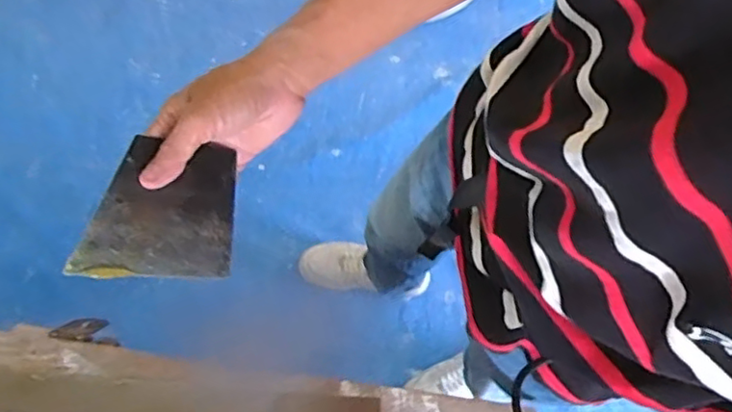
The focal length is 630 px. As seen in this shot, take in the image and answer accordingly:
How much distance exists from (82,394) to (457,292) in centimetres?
87.4

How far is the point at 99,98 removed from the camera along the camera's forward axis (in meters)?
1.535

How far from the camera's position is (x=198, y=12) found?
1.645 metres

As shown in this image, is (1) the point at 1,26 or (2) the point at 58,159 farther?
(1) the point at 1,26

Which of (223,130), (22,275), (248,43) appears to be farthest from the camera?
(248,43)

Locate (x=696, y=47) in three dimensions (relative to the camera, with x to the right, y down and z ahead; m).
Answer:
(0.113, -0.054, 0.215)

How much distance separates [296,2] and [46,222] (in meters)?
0.831

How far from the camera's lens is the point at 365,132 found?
151.2 cm

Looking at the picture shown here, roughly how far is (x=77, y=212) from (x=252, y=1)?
698 mm

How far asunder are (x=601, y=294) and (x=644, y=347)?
0.034 metres

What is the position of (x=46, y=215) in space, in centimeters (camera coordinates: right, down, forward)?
(-69.6, 2.0, 136.7)

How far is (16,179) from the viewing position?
54.08 inches

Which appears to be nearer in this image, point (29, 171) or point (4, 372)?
point (4, 372)

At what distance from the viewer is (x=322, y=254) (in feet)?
4.432

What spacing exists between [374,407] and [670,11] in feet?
1.439

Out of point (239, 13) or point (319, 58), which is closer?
point (319, 58)

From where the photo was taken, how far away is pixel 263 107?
43.6cm

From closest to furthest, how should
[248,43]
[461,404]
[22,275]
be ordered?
[461,404]
[22,275]
[248,43]

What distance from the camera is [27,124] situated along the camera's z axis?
147.3 centimetres

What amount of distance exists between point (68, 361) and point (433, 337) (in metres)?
0.849

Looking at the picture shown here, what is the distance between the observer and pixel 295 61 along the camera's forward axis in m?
0.433

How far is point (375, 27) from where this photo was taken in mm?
442

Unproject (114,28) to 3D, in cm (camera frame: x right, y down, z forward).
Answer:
(-65.6, -46.3, 163.4)
